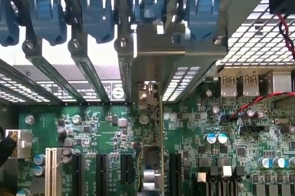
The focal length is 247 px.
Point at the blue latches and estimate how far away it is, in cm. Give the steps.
Location: (96, 9)
Edge pixels: (82, 15), (112, 13)
Apparent span = √((112 - 82)² + (15 - 13)²) = 30 px
Real span ≈ 1.1 cm
Depth = focal length × real span / apparent span = 247 × 1.1 / 30 = 9.1 cm
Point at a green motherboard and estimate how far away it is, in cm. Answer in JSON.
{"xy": [103, 131], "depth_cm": 21.6}
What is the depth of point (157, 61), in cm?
11.4
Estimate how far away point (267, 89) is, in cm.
19.4
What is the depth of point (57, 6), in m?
0.093
